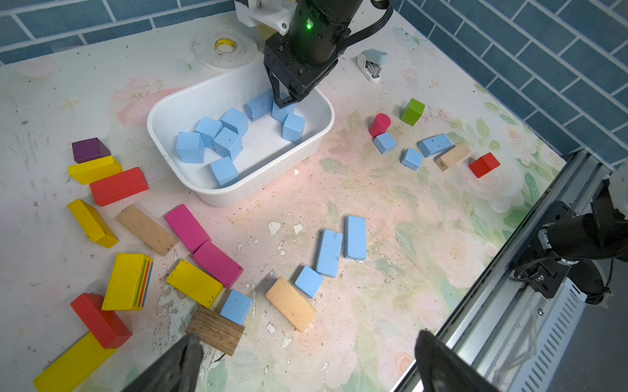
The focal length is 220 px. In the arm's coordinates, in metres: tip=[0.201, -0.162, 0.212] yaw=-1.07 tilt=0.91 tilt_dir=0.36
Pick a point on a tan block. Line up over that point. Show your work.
Tan block: pixel (290, 303)
Spot straight below the gripper: (278, 323)
Gap right in the picture ≈ 0.012 m
Gap up in the picture ≈ 0.020 m
Picture right, in the arm's axes = (cos(yaw), sin(yaw)) = (cos(-1.07), sin(-1.07)) = (0.480, -0.877)
Picture up, in the arm's axes = (-sin(yaw), cos(yaw)) = (0.877, 0.480)
Move = gap right · picture right + gap up · picture up = 0.012 · (0.480, -0.877) + 0.020 · (0.877, 0.480) = (0.023, -0.001) m
Target = tip + move = (0.201, -0.162) + (0.023, -0.001) = (0.224, -0.163) m
Length of the move = √(0.023² + (-0.001)²) = 0.023 m
Lined up before the move (within 0.02 m)? 0.023 ≥ 0.02, so no
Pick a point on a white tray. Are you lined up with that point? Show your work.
White tray: pixel (258, 175)
Spot straight below the gripper: (278, 323)
Gap right in the picture ≈ -0.037 m
Gap up in the picture ≈ 0.162 m
Picture right, in the arm's axes = (cos(yaw), sin(yaw)) = (cos(-1.07), sin(-1.07)) = (0.480, -0.877)
Picture up, in the arm's axes = (-sin(yaw), cos(yaw)) = (0.877, 0.480)
Move = gap right · picture right + gap up · picture up = -0.037 · (0.480, -0.877) + 0.162 · (0.877, 0.480) = (0.124, 0.110) m
Target = tip + move = (0.201, -0.162) + (0.124, 0.110) = (0.325, -0.052) m
Length of the move = √(0.124² + 0.110²) = 0.166 m
Lined up (within 0.02 m)? 0.166 ≥ 0.02, so no
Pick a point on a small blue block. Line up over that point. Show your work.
Small blue block: pixel (309, 281)
Spot straight below the gripper: (278, 323)
Gap right in the picture ≈ 0.037 m
Gap up in the picture ≈ 0.046 m
Picture right, in the arm's axes = (cos(yaw), sin(yaw)) = (cos(-1.07), sin(-1.07)) = (0.480, -0.877)
Picture up, in the arm's axes = (-sin(yaw), cos(yaw)) = (0.877, 0.480)
Move = gap right · picture right + gap up · picture up = 0.037 · (0.480, -0.877) + 0.046 · (0.877, 0.480) = (0.058, -0.010) m
Target = tip + move = (0.201, -0.162) + (0.058, -0.010) = (0.259, -0.172) m
Length of the move = √(0.058² + (-0.010)²) = 0.059 m
Lined up before the move (within 0.02 m)? 0.059 ≥ 0.02, so no
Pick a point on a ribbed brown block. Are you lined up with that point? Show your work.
Ribbed brown block: pixel (214, 328)
Spot straight below the gripper: (278, 323)
Gap right in the picture ≈ -0.072 m
Gap up in the picture ≈ -0.005 m
Picture right, in the arm's axes = (cos(yaw), sin(yaw)) = (cos(-1.07), sin(-1.07)) = (0.480, -0.877)
Picture up, in the arm's axes = (-sin(yaw), cos(yaw)) = (0.877, 0.480)
Move = gap right · picture right + gap up · picture up = -0.072 · (0.480, -0.877) + (-0.005) · (0.877, 0.480) = (-0.039, 0.061) m
Target = tip + move = (0.201, -0.162) + (-0.039, 0.061) = (0.162, -0.101) m
Length of the move = √((-0.039)² + 0.061²) = 0.072 m
Lined up (within 0.02 m)? 0.072 ≥ 0.02, so no
